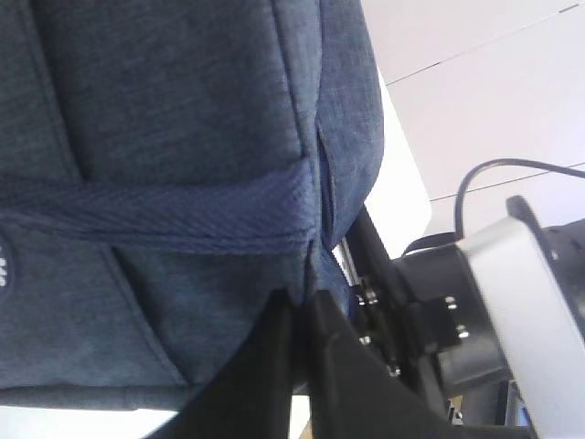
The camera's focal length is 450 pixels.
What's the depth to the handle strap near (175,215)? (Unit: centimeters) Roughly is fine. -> 10 cm
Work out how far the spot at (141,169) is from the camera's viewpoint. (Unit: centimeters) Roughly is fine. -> 10 cm
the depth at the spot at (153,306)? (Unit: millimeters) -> 119 mm
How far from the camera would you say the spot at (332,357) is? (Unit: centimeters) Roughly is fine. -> 8 cm
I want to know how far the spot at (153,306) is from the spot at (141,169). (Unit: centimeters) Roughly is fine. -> 4 cm
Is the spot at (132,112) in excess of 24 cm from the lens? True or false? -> False
